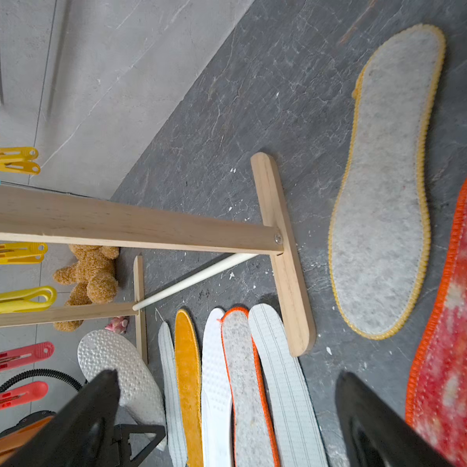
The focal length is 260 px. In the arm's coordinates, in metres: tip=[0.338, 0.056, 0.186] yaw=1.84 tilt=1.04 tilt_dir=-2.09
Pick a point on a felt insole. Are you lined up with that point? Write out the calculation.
Felt insole: pixel (380, 226)
Going straight down, the gripper lands at: (402, 333)
Error right in the picture ≈ -0.003 m
Error up in the picture ≈ 0.080 m
Picture right, in the arm's axes = (cos(yaw), sin(yaw)) = (cos(1.84), sin(1.84)) = (-0.266, 0.964)
Picture up, in the arm's axes = (-sin(yaw), cos(yaw)) = (-0.964, -0.266)
Move = error right · picture right + error up · picture up = -0.003 · (-0.266, 0.964) + 0.080 · (-0.964, -0.266) = (-0.076, -0.024) m
Goal = tip + move = (0.338, 0.056) + (-0.076, -0.024) = (0.262, 0.032) m
Distance to move = √((-0.076)² + (-0.024)²) = 0.080 m
Lined up (within 0.02 m)? 0.080 ≥ 0.02, so no
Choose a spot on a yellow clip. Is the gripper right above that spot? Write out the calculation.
Yellow clip: pixel (11, 302)
Going straight down, the gripper lands at: (402, 333)
Error right in the picture ≈ -0.179 m
Error up in the picture ≈ 0.021 m
Picture right, in the arm's axes = (cos(yaw), sin(yaw)) = (cos(1.84), sin(1.84)) = (-0.266, 0.964)
Picture up, in the arm's axes = (-sin(yaw), cos(yaw)) = (-0.964, -0.266)
Move = error right · picture right + error up · picture up = -0.179 · (-0.266, 0.964) + 0.021 · (-0.964, -0.266) = (0.027, -0.178) m
Goal = tip + move = (0.338, 0.056) + (0.027, -0.178) = (0.365, -0.122) m
Distance to move = √(0.027² + (-0.178)²) = 0.180 m
Lined up (within 0.02 m)? 0.180 ≥ 0.02, so no
